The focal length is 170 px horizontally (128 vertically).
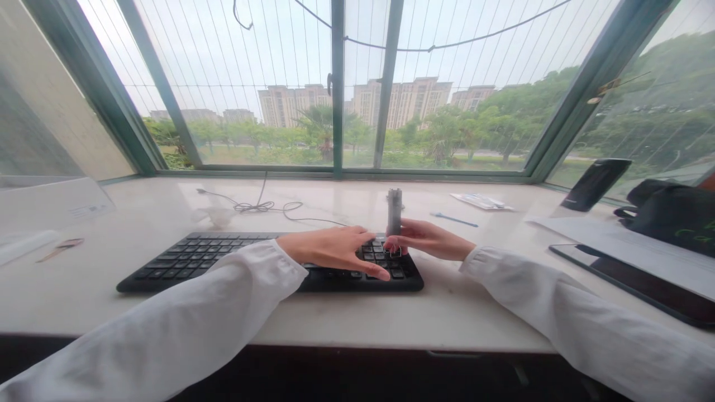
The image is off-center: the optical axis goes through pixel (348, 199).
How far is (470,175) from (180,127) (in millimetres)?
1373

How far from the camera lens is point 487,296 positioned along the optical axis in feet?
0.794

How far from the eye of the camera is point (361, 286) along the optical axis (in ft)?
0.805

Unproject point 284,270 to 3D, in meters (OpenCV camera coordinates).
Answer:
(-0.070, 0.102, 0.188)

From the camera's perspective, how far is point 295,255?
0.676 feet

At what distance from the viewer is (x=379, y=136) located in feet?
2.560

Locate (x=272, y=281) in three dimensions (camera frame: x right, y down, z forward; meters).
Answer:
(-0.077, 0.109, 0.176)

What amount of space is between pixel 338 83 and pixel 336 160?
0.360 m

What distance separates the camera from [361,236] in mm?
280

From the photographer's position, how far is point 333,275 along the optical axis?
260 mm

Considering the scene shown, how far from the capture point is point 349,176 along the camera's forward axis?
0.846m

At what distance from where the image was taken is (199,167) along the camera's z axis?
0.897m

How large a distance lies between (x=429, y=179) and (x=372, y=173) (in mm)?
296

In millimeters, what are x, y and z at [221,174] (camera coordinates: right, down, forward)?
(-623, -167, 847)

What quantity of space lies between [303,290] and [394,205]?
0.704ft

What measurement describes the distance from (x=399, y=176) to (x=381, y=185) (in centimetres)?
12.0

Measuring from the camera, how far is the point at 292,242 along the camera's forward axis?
217 millimetres
